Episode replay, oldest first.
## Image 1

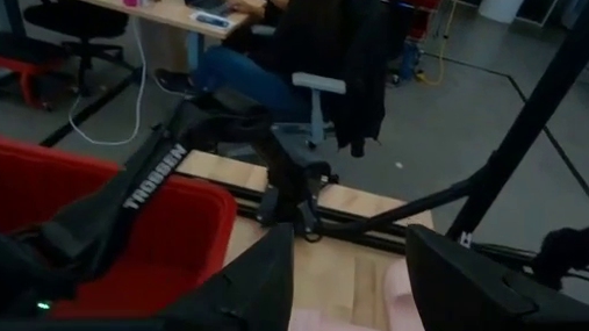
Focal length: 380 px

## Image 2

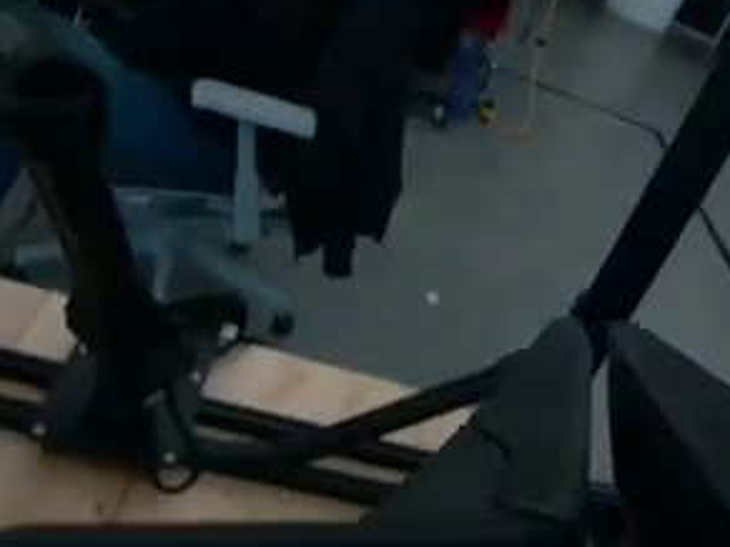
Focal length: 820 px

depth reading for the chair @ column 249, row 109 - 1.74 m
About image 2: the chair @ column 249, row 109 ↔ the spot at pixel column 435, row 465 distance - 1.72 m
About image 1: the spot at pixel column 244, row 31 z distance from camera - 2.11 m
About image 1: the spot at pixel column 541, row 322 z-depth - 0.05 m
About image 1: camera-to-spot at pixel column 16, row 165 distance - 0.56 m
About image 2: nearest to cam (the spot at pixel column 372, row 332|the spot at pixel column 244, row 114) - The spot at pixel column 244, row 114
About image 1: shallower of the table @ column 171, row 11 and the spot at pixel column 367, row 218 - The spot at pixel column 367, row 218
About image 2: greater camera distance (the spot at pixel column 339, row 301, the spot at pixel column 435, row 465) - The spot at pixel column 339, row 301
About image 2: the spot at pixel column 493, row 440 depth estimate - 0.07 m
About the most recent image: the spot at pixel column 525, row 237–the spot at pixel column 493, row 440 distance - 3.50 m
